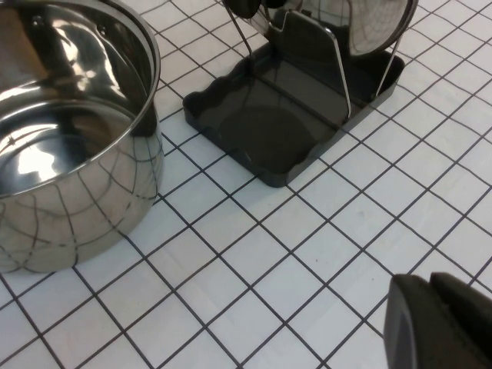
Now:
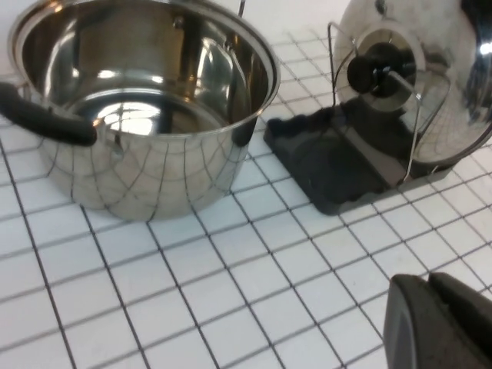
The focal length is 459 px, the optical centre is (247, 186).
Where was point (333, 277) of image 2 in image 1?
[293, 261]
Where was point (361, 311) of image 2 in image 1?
[330, 291]
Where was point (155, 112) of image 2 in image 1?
[51, 128]
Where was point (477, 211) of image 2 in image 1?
[437, 126]
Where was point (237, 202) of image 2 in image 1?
[170, 206]
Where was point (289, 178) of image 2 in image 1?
[223, 157]
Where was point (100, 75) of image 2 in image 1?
out of view
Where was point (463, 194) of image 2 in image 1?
[418, 112]
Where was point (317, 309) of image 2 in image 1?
[281, 305]
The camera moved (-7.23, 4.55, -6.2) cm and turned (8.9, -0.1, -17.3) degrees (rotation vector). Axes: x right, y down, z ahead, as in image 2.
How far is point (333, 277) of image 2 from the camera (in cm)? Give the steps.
Same point in image 1: (293, 261)
Lens distortion: small
Corrected for the turn = (293, 261) rotated by (-8.9, 0.1, 17.3) degrees = (259, 347)
Disparity in x = 259 − 333 = -74 px
Pixels from centre = 259 − 247 = 12 px
Depth = (focal length × move right − pixels from centre × move ahead) / disparity = (459 × (-7.23) − 12 × (-6.2)) / (-74) = (-3318.57 − (-74.4)) / (-74) = -3244.17 / (-74) = 43.8 cm
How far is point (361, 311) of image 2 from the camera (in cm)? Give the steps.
Same point in image 1: (330, 291)
Lens distortion: small
Corrected for the turn = (330, 291) rotated by (-8.9, 0.1, 17.3) degrees = (287, 390)
Disparity in y = 390 − 311 = 79 px
Pixels from centre = 390 − 186 = 204 px
Depth = (focal length × move down − pixels from centre × move ahead) / disparity = (459 × 4.55 − 204 × (-6.2)) / 79 = (2088.45 − (-1264.8)) / 79 = 3353.25 / 79 = 42.4 cm
